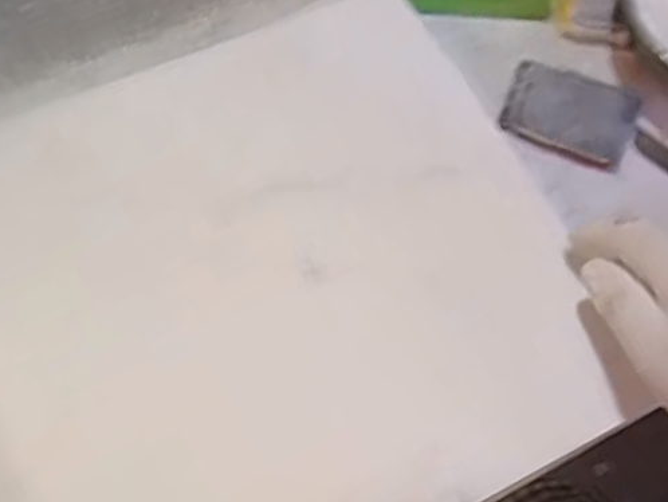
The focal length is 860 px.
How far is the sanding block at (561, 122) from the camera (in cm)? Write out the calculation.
Opposite edges: (506, 93), (634, 135)
Actual span ≈ 8.1 cm
Apparent span = √((634 - 506)² + (135 - 93)²) = 135 px
Distance = focal length × actual span / apparent span = 860 × 8.1 / 135 = 51.6 cm
